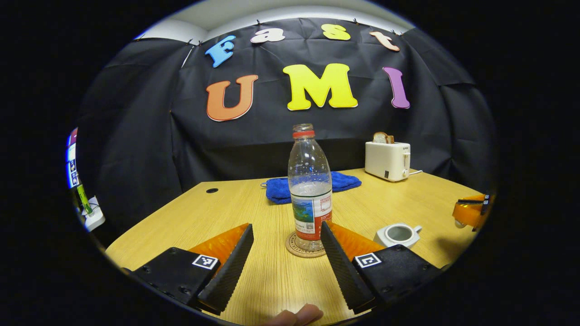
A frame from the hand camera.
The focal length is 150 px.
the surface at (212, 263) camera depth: 6.1 cm
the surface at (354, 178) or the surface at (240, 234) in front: The surface at (240, 234)
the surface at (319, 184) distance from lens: 17.9 cm
